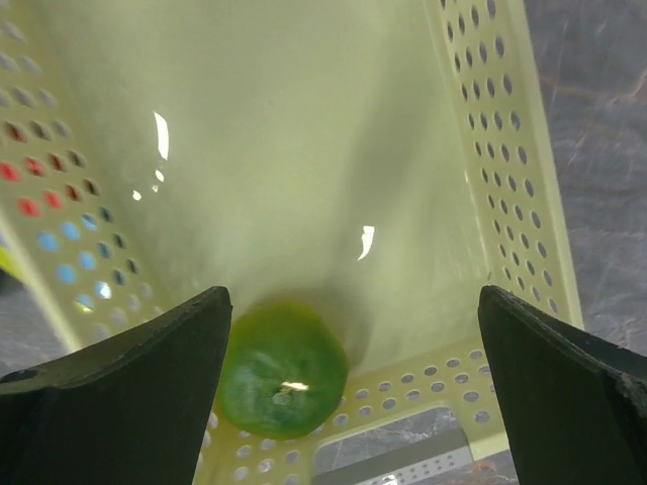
> I want to know how far the spot at column 232, row 408 is from the camera. Answer in cm. Just the number.
22.5
> Determine the distance from the spot at column 167, row 192 to the spot at column 643, row 101. Answer in cm. Just the number.
28.0
> the spot at column 392, row 28 vs the spot at column 623, row 355, which is further away
spot at column 392, row 28
> Need depth of the spot at column 643, row 101 from the camera. Answer in cm. Just the number.
24.1
> Distance of the spot at column 167, row 192 from the lens (cm)? Just the number.
24.9
> Distance of the spot at column 499, row 215 from camera < 9.4 cm?
Nope.
